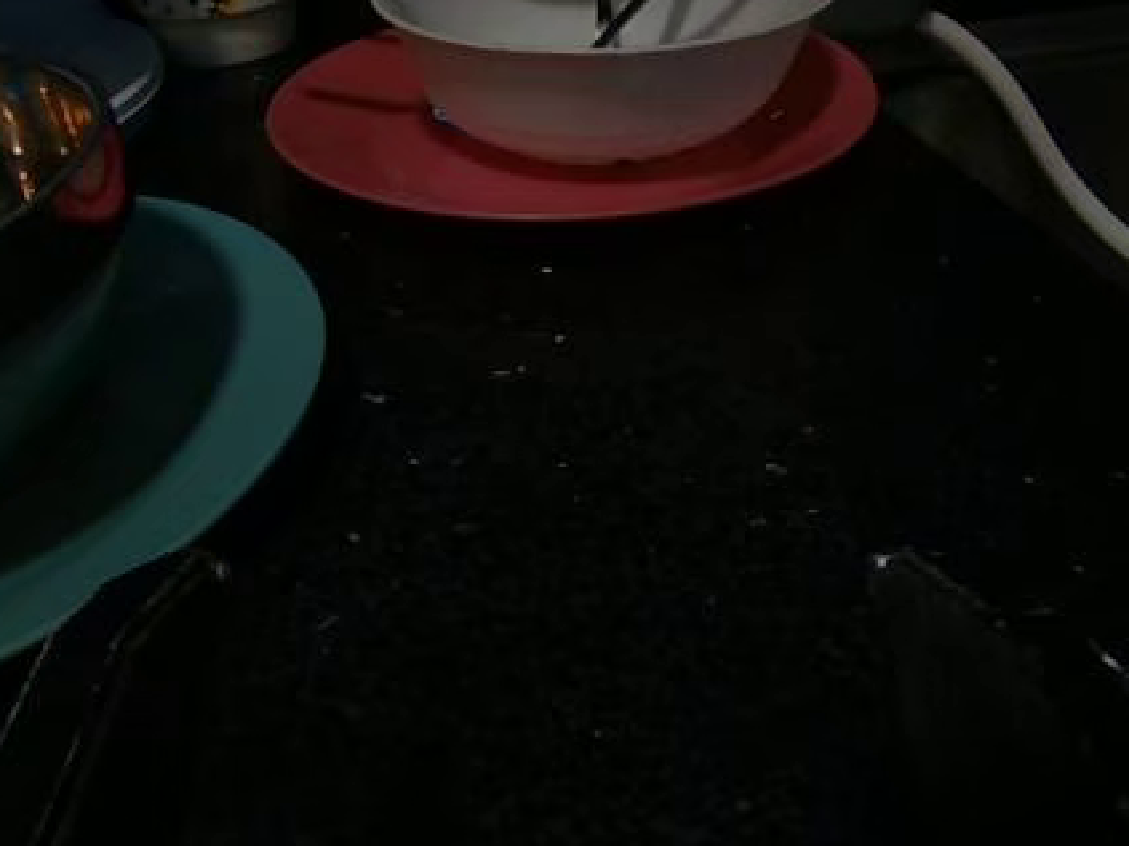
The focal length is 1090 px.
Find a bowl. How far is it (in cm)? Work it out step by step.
Position in the image: (689, 73)
Edge pixels: (426, 83), (800, 45)
Size in pixels = √((800 − 426)² + (83 − 45)²) = 376 px
Real size ≈ 12.1 cm
Distance = focal length × real size / size in pixels = 1090 × 12.1 / 376 = 35.1 cm
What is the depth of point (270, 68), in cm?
49.4
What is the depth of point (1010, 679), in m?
0.083
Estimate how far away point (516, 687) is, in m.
0.204
